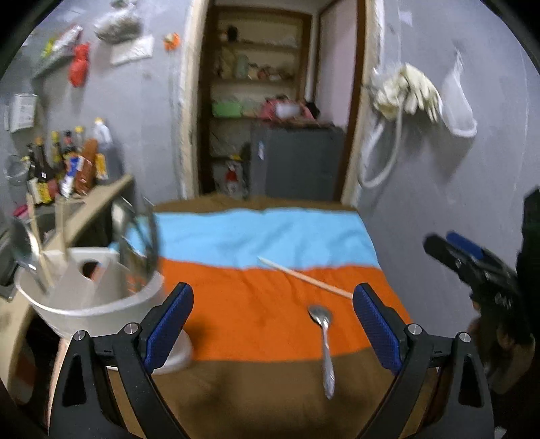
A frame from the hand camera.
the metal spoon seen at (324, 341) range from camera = 22 centimeters
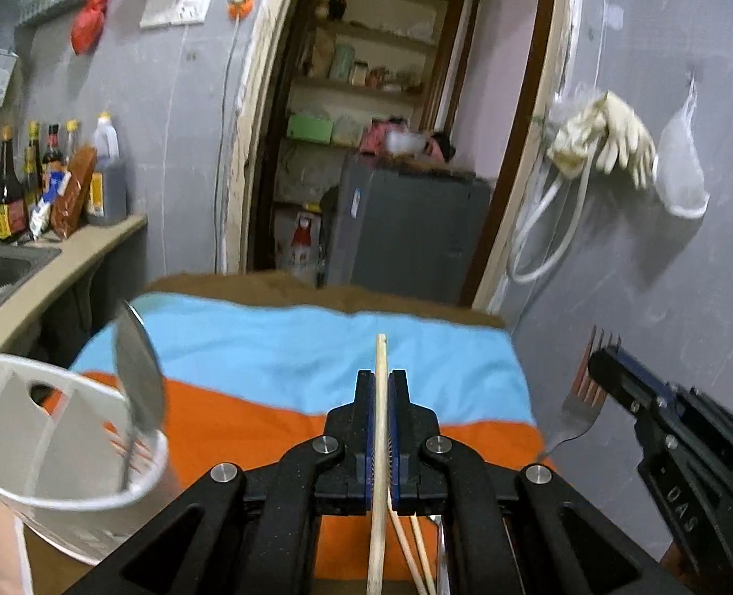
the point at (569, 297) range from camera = 73 centimeters
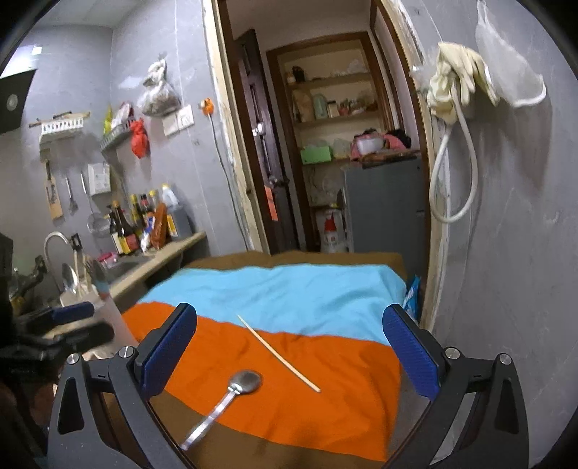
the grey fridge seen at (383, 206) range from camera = 104 centimeters
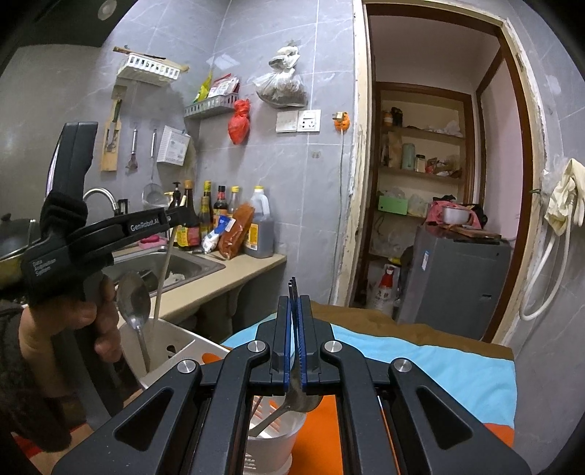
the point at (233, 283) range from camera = 59 centimeters
